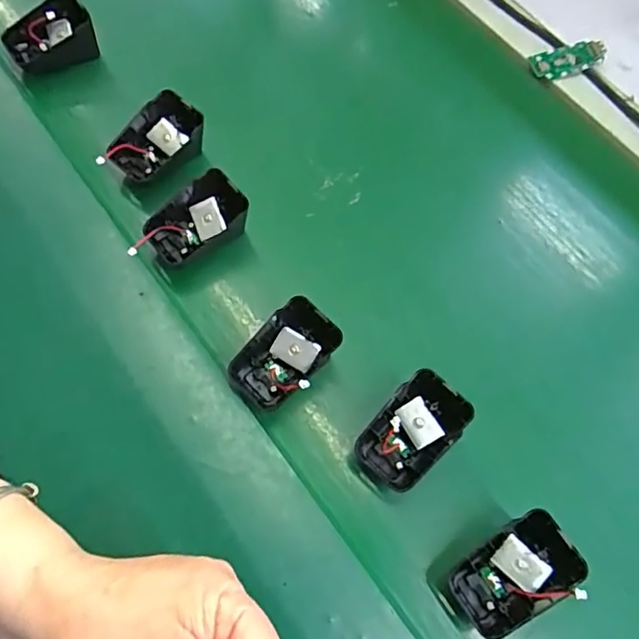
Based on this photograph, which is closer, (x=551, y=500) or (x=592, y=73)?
(x=551, y=500)

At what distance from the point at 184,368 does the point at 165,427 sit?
4.0 cm

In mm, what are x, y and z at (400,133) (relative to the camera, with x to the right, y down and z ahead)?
(86, -199, 604)

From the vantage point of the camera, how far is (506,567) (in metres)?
0.324

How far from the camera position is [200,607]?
220 mm

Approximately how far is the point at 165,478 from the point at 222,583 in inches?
4.90

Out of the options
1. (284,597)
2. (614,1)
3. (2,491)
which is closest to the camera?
(2,491)

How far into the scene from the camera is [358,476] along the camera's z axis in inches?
14.17

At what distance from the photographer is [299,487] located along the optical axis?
345 millimetres

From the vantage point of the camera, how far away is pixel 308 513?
0.339 m

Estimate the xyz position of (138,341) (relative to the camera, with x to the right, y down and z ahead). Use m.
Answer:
(-0.118, 0.014, 0.370)

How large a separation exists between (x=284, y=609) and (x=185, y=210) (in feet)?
0.875

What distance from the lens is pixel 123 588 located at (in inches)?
8.62

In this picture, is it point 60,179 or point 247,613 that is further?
point 60,179

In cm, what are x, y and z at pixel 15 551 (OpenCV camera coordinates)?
(-12.2, 9.3, 22.7)

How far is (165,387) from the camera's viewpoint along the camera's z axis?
36.0cm

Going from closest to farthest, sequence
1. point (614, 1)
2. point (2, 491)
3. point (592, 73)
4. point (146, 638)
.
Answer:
point (146, 638) → point (2, 491) → point (592, 73) → point (614, 1)

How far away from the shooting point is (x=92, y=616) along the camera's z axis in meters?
0.211

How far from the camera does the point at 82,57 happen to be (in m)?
0.466

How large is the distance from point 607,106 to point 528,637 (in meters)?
0.446

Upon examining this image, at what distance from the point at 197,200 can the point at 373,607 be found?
0.286 m

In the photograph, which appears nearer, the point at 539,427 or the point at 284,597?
the point at 284,597

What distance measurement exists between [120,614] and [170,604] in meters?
0.018
